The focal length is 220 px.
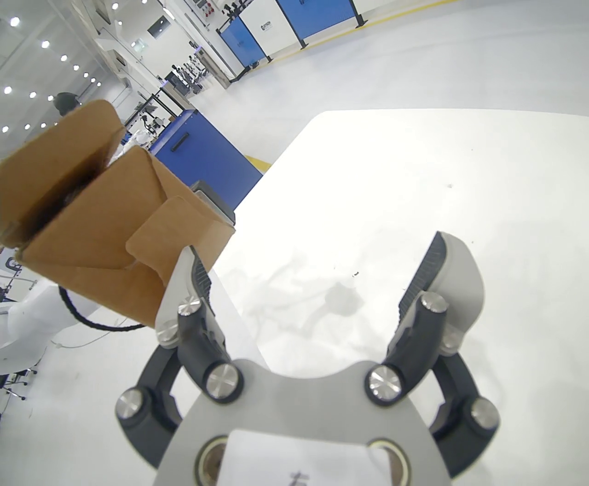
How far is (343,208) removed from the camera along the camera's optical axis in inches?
17.82

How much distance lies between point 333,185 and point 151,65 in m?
7.176

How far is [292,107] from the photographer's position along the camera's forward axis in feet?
8.785

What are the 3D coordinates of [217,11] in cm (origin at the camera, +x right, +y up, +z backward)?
(-181.4, 472.4, -435.6)

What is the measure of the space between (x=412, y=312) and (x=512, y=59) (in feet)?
6.808

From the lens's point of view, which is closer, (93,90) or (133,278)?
(133,278)

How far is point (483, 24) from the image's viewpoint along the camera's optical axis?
1592 millimetres

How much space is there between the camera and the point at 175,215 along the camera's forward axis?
0.432 feet

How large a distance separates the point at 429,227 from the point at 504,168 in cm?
14.1

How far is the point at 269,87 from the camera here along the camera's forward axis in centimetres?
370.0

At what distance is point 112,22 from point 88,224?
7.777 meters

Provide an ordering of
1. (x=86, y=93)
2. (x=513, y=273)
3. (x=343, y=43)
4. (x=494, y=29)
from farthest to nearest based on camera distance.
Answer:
(x=86, y=93) > (x=343, y=43) > (x=494, y=29) > (x=513, y=273)

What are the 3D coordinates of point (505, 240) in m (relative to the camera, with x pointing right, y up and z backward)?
(0.262, -0.009, -0.277)

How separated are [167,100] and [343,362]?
17.625ft

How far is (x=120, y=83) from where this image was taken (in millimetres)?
5158

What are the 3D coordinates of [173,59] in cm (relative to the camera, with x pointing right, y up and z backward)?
(-321.4, 434.7, -517.6)

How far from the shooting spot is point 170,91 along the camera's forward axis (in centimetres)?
401.8

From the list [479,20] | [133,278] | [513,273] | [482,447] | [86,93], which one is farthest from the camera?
[86,93]

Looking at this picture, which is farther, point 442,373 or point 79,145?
point 79,145

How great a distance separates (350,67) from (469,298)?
303.1 centimetres

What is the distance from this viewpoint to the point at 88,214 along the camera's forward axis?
10.2 centimetres

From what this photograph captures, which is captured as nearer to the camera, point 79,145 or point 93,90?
point 79,145

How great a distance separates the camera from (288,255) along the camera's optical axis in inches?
18.25
